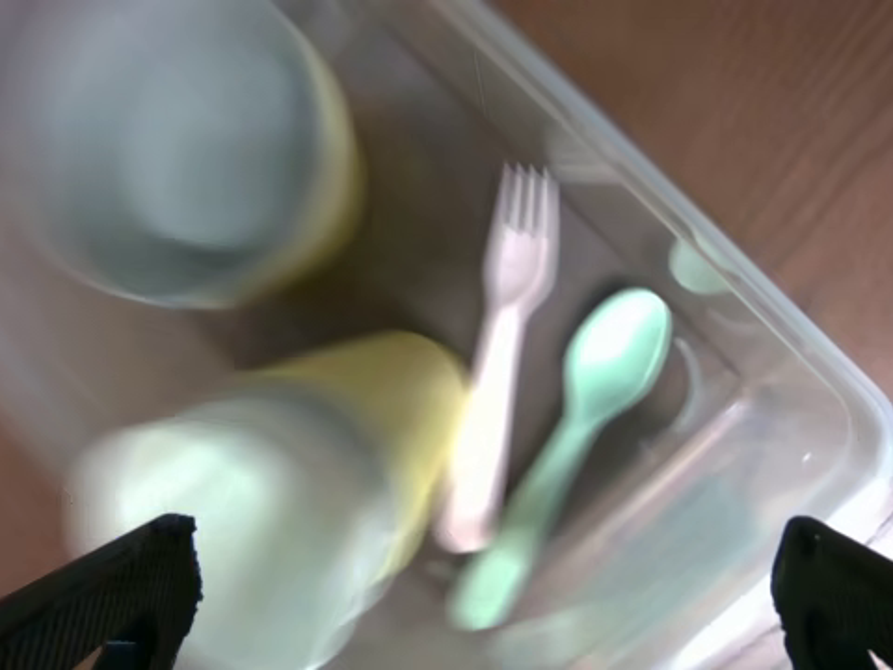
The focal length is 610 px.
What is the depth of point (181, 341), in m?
0.290
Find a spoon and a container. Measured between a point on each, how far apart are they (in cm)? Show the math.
Spoon: pixel (614, 356), depth ≈ 24.8 cm
Container: pixel (759, 443), depth ≈ 24.3 cm
Gap in the image plane ≈ 6.8 cm
Depth gap = 24.8 − 24.3 = 0.5 cm
Distance = √(gap in the image plane² + depth gap²) = √(6.8² + 0.5²) = 6.8 cm
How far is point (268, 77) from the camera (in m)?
0.277
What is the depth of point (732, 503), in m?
0.246
